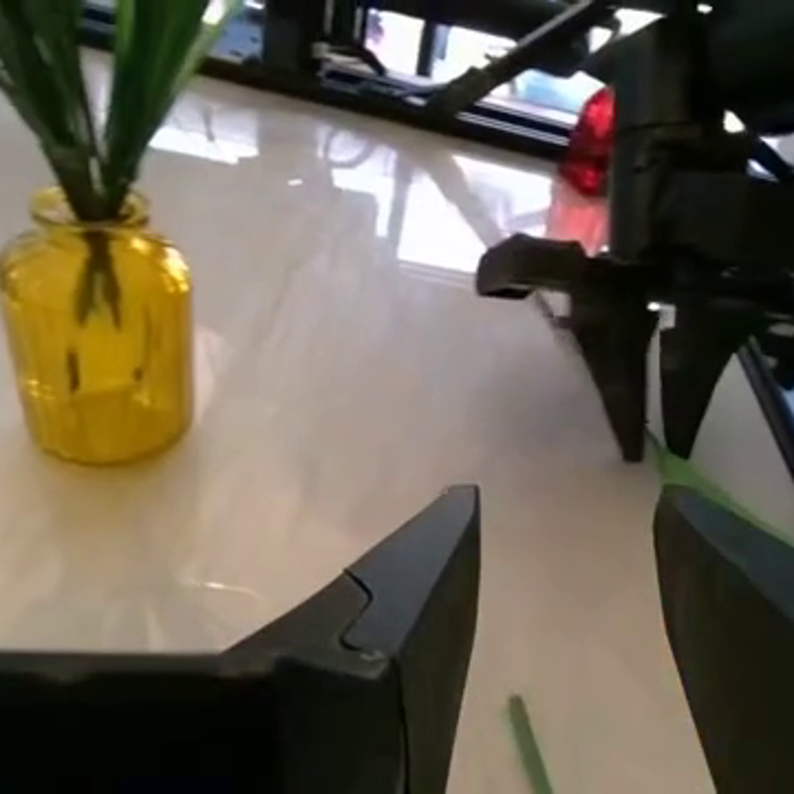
lateral gap from the fingertips to the yellow vase = left by 14.2 cm
the yellow vase forward separation from the jaw tips along the approach axis = 14.0 cm
Vertical direction from the gripper axis to the yellow vase in wrist view = up
